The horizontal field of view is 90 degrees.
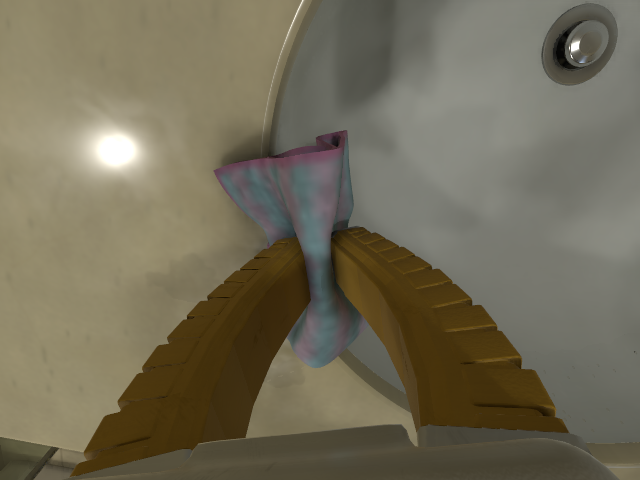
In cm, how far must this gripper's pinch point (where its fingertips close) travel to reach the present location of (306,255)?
2.4

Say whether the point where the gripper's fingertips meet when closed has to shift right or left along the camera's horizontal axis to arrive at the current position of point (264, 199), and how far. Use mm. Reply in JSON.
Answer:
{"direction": "left", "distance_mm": 32}

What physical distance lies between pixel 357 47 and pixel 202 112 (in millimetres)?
154

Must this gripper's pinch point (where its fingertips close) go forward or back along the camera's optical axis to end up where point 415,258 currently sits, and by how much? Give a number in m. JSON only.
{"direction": "back", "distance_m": 0.051}

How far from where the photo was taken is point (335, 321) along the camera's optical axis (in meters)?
0.159

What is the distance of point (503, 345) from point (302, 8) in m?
0.167

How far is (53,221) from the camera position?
198mm

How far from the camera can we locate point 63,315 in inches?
8.83

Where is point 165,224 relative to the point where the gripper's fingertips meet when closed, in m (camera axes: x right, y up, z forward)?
(-0.098, 0.019, 0.029)

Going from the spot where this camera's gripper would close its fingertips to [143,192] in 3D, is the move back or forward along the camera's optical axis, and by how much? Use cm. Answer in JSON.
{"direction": "forward", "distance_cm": 2.2}

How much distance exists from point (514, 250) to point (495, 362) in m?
0.358

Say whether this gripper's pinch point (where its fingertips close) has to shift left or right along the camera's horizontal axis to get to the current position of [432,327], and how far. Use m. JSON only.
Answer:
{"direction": "right", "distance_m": 0.026}

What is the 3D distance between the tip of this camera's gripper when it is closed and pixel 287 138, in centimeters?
10.0

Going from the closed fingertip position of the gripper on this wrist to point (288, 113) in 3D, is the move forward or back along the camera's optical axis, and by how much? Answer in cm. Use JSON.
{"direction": "forward", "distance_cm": 4.2}

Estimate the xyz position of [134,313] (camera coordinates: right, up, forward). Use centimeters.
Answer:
(-12.9, -5.1, 22.1)

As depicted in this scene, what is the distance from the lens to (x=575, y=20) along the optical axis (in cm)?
29.9

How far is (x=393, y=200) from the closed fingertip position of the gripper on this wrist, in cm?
20.2

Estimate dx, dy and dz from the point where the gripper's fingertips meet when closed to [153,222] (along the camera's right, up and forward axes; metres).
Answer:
(-0.105, 0.020, 0.028)

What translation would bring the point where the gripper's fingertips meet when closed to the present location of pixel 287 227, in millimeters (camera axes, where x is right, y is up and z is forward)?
(-20, 16, 4)

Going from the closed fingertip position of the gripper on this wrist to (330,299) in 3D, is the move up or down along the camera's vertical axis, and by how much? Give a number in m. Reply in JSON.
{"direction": "down", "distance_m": 0.019}
